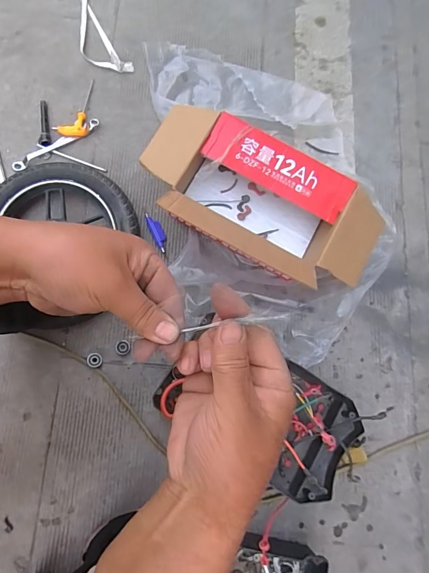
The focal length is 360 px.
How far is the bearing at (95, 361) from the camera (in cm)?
76.8
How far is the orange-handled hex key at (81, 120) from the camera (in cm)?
92.7
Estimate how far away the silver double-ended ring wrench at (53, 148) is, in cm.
89.3
